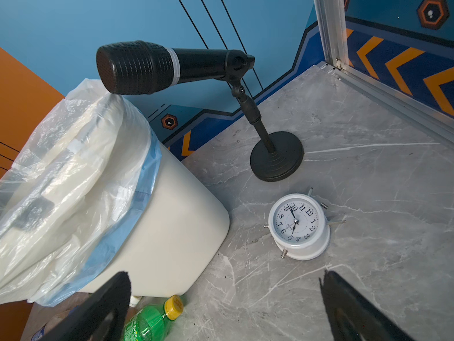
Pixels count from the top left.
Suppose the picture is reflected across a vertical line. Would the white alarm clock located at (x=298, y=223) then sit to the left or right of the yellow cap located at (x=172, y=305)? Left.
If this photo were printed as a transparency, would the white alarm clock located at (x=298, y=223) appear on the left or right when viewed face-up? Right.
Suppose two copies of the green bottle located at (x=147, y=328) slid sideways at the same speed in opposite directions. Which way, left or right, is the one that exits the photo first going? Left.
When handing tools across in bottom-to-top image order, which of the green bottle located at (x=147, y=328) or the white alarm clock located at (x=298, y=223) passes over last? The white alarm clock.
